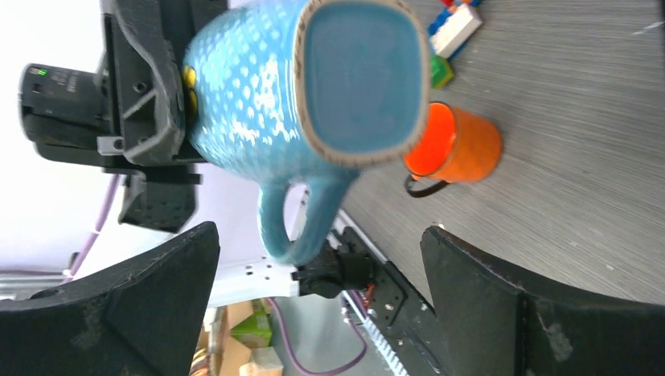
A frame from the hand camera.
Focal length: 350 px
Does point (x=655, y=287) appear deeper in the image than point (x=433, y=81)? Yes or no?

No

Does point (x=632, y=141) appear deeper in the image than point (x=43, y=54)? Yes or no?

No

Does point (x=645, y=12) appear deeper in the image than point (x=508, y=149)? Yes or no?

No

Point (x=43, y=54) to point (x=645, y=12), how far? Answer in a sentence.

The distance from point (x=43, y=54) to point (x=645, y=12) is 763mm.

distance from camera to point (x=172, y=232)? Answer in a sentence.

Point (x=172, y=232) has a depth from the camera of 337mm.

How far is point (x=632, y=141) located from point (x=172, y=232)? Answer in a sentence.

Measured in 3D, the distance from point (x=632, y=141) to point (x=172, y=232) is 432mm.

